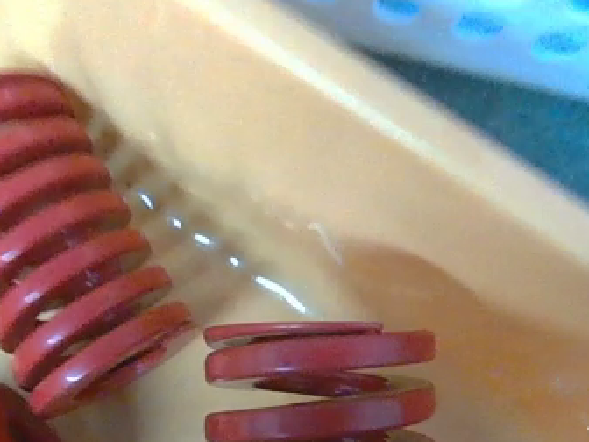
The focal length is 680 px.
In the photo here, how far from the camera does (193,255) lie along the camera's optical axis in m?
0.130

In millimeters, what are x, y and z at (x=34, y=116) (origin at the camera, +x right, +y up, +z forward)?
(-43, 17, 114)

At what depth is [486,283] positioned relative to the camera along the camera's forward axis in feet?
0.296

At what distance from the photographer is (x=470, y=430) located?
0.124m

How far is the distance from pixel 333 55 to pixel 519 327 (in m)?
0.048

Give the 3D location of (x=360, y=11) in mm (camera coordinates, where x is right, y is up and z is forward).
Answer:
(12, 37, 123)

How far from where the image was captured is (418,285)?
104 mm

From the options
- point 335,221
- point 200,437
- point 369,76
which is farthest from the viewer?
point 200,437

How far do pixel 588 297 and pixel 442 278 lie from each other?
0.073ft

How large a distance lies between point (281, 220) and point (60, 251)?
0.036 m

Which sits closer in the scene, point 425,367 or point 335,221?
point 335,221

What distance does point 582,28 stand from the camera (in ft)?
0.365

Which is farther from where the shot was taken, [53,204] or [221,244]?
[221,244]

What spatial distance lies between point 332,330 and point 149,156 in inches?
2.11

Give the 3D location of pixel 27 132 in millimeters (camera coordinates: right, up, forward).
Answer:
(-42, 14, 109)

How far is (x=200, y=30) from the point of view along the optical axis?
0.078 metres

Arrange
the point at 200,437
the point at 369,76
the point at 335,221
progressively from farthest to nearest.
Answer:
the point at 200,437
the point at 335,221
the point at 369,76

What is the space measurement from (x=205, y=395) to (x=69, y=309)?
0.034 meters

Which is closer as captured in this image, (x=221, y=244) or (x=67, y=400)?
(x=67, y=400)

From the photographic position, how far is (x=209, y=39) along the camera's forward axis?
7.9 centimetres

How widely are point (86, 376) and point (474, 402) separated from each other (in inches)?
2.76

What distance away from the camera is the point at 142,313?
10.7 centimetres

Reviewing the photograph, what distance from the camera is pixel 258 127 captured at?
91 millimetres
